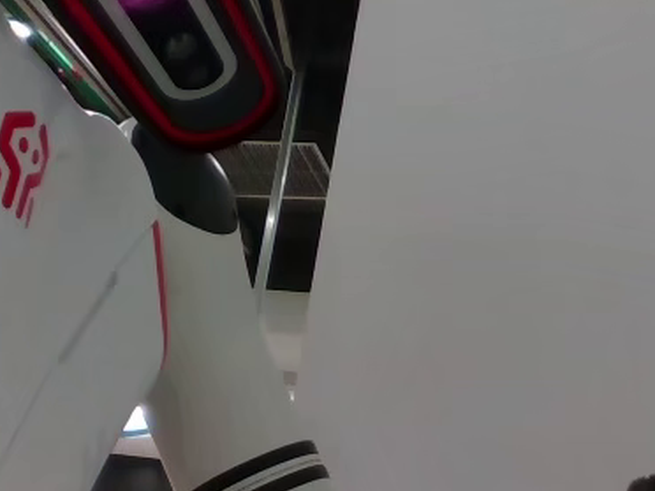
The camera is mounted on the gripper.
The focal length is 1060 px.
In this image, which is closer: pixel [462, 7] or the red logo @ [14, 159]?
red logo @ [14, 159]

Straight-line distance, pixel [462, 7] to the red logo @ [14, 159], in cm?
62.3

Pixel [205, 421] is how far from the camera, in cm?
46.3

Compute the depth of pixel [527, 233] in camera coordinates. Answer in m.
0.774

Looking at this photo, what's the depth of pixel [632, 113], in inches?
31.0

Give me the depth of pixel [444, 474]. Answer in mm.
725

